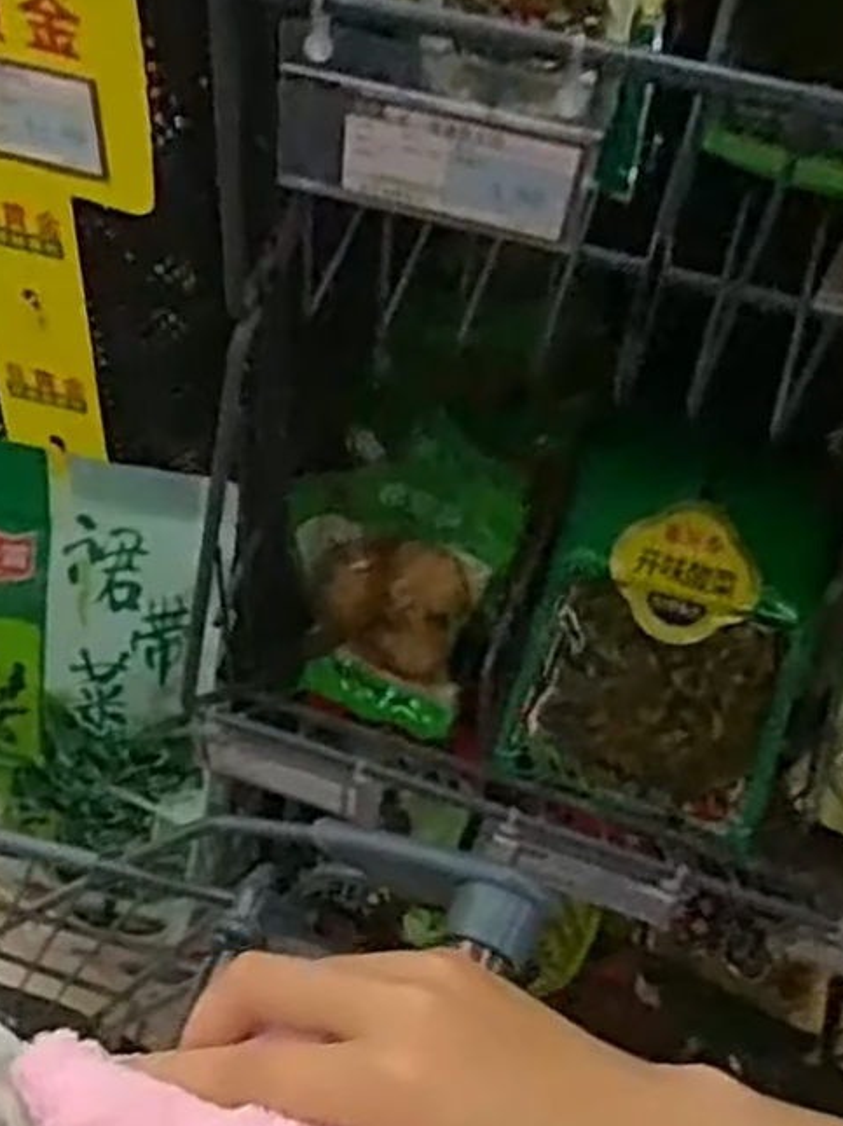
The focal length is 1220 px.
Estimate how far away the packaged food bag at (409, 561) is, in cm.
71.5
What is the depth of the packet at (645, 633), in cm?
69.7
